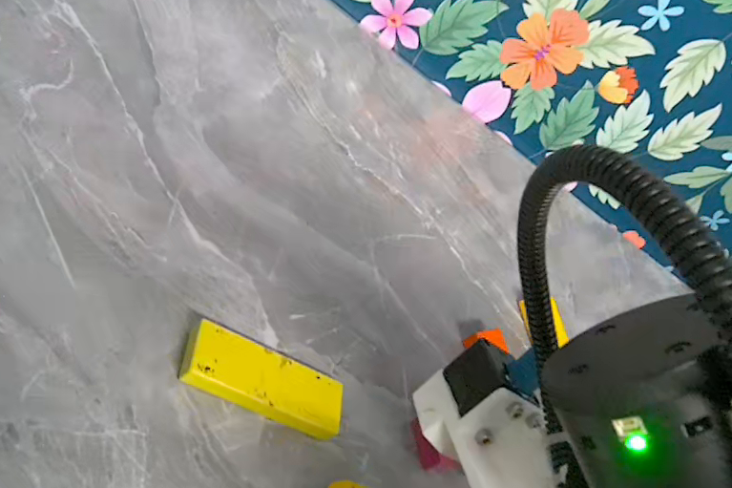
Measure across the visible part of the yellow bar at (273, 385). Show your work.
True size ≈ 9.0 cm
Opposite edges: (187, 347), (341, 416)
Apparent size = √((341 - 187)² + (416 - 347)²) = 169 px
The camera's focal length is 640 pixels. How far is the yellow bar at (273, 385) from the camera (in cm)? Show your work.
Distance = focal length × true size / apparent size = 640 × 9.0 / 169 = 34.1 cm
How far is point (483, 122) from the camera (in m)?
0.641
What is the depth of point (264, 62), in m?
0.456
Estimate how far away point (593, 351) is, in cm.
17.2
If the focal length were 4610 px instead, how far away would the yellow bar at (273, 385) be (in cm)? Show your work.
Distance = focal length × true size / apparent size = 4610 × 9.0 / 169 = 245.5 cm
